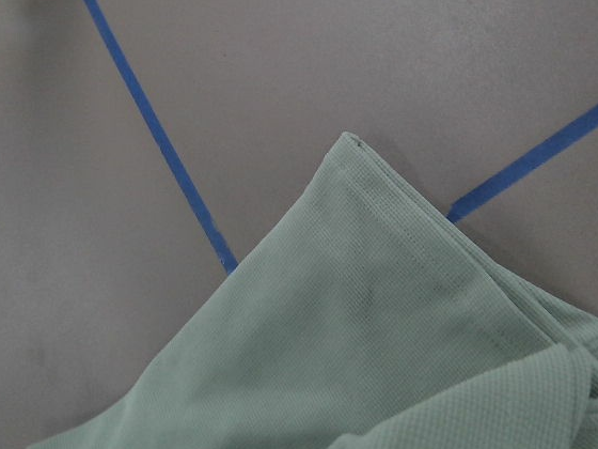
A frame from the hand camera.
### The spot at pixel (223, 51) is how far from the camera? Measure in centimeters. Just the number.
35.3

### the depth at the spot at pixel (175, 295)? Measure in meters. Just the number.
0.341

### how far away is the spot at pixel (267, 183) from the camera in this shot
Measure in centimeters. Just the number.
32.5

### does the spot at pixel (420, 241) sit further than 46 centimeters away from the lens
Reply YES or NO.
NO

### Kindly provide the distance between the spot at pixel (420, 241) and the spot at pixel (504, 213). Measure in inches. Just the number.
1.9

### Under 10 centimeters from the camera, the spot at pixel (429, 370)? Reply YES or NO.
NO

